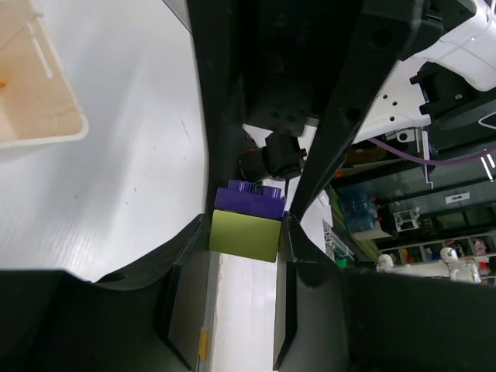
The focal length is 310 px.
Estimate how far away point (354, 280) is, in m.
0.036
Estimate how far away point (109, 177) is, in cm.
35.8
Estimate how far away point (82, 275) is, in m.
0.302
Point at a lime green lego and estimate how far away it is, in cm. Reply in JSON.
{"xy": [243, 235], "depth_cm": 13.8}
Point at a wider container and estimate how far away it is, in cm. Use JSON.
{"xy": [40, 110], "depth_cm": 26.0}
